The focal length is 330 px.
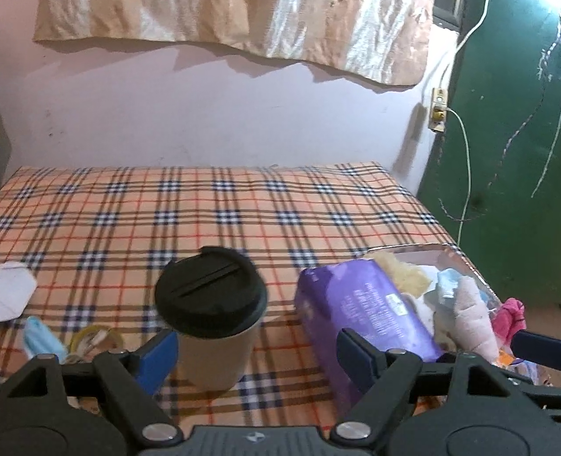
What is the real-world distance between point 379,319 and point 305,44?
90.5 cm

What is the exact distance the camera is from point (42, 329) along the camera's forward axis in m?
0.248

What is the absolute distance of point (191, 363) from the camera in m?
0.238

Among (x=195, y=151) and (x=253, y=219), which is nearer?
(x=253, y=219)

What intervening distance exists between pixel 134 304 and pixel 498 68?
1.160 metres

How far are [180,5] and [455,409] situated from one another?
1.048 meters

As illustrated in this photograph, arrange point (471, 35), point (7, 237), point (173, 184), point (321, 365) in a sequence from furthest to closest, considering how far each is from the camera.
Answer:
point (471, 35) > point (173, 184) > point (7, 237) > point (321, 365)

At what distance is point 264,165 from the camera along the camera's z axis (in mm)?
1139

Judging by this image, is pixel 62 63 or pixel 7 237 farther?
pixel 62 63

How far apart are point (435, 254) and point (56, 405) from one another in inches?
21.01

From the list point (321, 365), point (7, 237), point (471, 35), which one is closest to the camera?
point (321, 365)

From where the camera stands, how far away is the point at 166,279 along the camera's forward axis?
8.90 inches

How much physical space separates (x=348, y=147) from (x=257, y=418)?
1.045m

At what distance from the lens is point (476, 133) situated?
946 mm

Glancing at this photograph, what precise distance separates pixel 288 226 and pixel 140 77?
2.412ft

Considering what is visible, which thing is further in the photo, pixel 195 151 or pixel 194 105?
pixel 195 151

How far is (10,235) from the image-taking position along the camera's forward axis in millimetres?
388

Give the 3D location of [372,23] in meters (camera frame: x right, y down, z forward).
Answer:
(0.308, -0.677, 0.901)

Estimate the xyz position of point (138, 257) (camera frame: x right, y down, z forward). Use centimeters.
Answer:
(-18.7, 3.6, 40.7)

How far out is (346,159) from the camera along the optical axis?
1187 millimetres

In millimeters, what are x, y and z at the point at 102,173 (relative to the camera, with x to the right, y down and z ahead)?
(-348, -116, 577)

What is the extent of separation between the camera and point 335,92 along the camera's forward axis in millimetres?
1034

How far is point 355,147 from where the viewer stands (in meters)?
1.165
